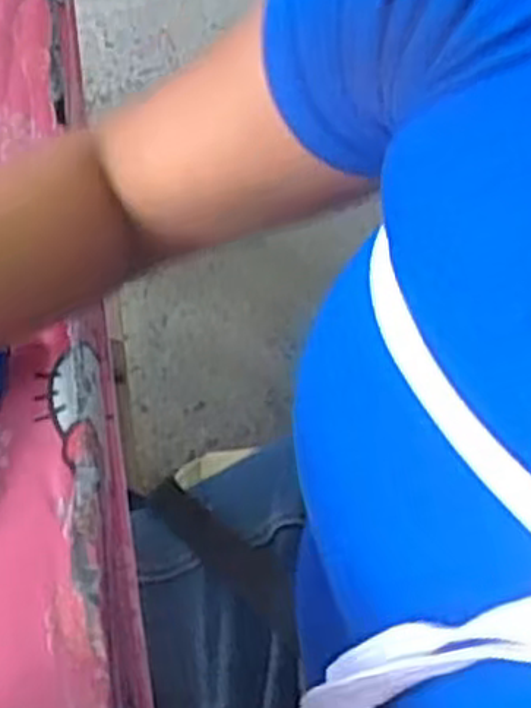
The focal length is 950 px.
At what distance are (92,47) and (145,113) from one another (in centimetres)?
143.4

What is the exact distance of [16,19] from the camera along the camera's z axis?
55.4 centimetres

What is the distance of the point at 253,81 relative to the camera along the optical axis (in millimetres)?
310

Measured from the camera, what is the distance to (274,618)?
513 mm

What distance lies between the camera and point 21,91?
52.8cm

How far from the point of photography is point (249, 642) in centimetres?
52.3

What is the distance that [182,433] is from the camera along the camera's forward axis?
1.361 m

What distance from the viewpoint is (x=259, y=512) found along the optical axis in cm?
58.0

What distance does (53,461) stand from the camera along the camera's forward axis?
0.429 m

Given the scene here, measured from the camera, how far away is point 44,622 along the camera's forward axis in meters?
0.397

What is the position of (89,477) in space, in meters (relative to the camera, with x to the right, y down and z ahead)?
(-0.079, 0.054, 0.428)

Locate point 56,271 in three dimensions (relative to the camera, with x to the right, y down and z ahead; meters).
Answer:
(-0.087, -0.034, 0.390)

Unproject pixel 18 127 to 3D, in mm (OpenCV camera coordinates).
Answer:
(-139, -127, 515)
